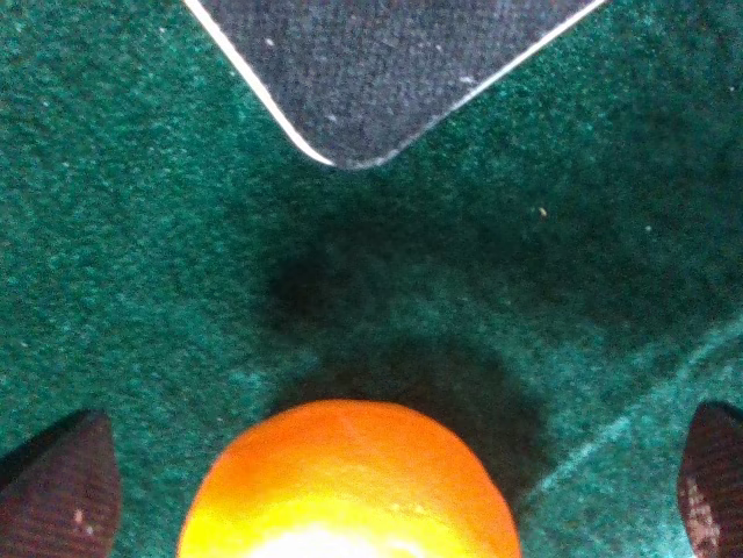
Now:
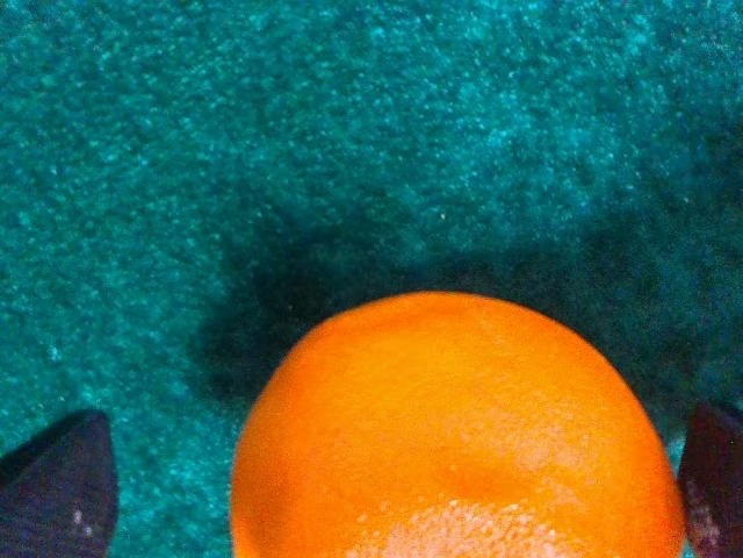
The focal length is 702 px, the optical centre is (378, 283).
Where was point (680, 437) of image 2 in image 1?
[541, 483]
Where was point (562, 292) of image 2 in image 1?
[426, 387]
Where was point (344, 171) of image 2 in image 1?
[243, 322]
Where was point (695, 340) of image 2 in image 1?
[535, 408]
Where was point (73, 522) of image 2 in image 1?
on the gripper
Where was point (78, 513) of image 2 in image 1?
on the gripper
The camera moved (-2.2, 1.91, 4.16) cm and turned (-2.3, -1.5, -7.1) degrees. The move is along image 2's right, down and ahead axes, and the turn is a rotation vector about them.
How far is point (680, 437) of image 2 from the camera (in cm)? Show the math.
In image 1: (541, 483)
Lens distortion: small
Without the rotation = (541, 483) rotated by (2.3, 1.5, 7.1) degrees = (534, 474)
Disparity in x = 534 − 680 = -146 px
Pixels from centre = 534 − 378 = 156 px
Depth = (focal length × move right − pixels from centre × move ahead) ÷ disparity = (702 × (-2.2) − 156 × 4.16) ÷ (-146) = (-1544.4 − 648.96) ÷ (-146) = -2193.36 ÷ (-146) = 15.0 cm
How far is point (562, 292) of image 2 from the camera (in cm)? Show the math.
In image 1: (426, 387)
Lens distortion: small
Without the rotation = (426, 387) rotated by (2.3, 1.5, 7.1) degrees = (433, 365)
Disparity in x = 433 − 562 = -129 px
Pixels from centre = 433 − 378 = 55 px
Depth = (focal length × move right − pixels from centre × move ahead) ÷ disparity = (702 × (-2.2) − 55 × 4.16) ÷ (-129) = (-1544.4 − 228.8) ÷ (-129) = -1773.2 ÷ (-129) = 13.7 cm
